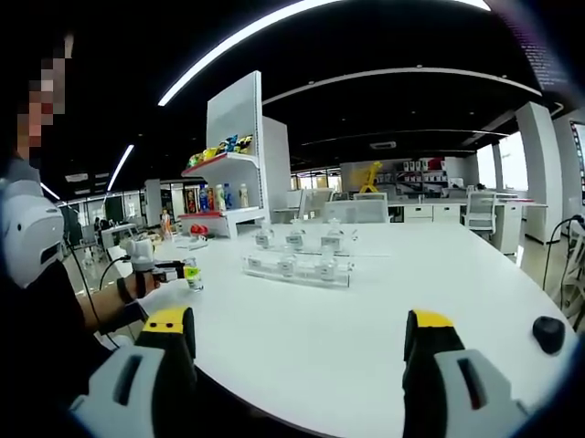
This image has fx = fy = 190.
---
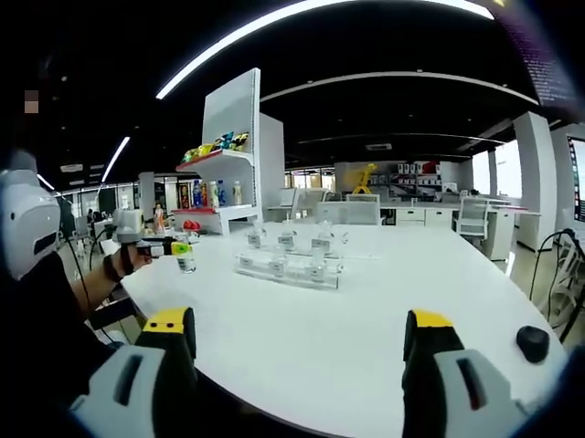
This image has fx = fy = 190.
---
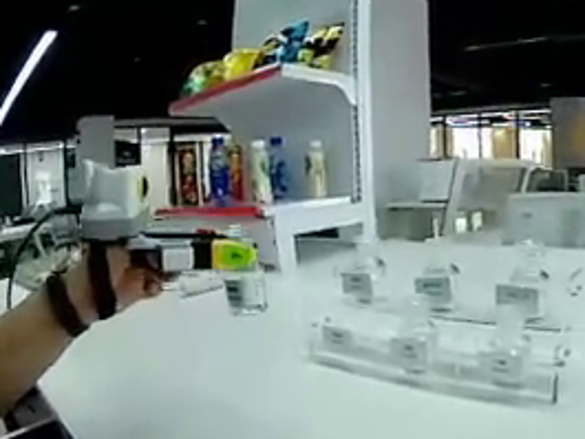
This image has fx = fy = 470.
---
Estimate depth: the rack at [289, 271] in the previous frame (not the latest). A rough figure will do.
510 mm

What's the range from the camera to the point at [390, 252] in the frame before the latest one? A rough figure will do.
675 mm

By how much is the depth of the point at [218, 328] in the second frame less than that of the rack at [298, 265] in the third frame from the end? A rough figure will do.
197 mm

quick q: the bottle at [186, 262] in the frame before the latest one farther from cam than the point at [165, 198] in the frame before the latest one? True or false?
false

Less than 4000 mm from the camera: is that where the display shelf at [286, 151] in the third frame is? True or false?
true

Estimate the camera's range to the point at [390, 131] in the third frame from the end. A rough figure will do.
4336 mm

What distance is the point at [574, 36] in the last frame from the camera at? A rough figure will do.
4211 mm

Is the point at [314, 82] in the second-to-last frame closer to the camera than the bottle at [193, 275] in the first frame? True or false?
false

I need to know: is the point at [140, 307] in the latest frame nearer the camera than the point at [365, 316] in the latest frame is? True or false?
false

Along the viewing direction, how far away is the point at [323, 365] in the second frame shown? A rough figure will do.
222 mm

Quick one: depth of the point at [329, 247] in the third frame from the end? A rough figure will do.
492 mm

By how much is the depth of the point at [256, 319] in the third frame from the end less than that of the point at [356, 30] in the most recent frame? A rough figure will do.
1037 mm

